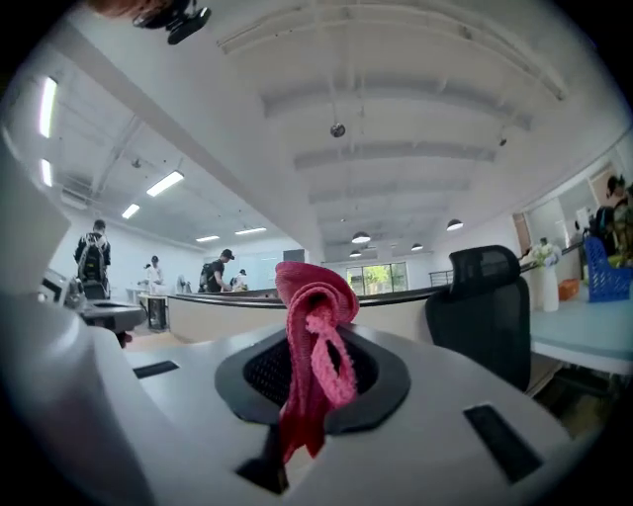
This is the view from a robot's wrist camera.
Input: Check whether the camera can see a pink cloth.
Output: Yes.
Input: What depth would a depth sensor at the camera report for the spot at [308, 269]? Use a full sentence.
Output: The camera is separated from the spot at [308, 269] by 0.11 m.
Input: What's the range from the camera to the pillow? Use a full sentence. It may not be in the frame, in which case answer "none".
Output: none
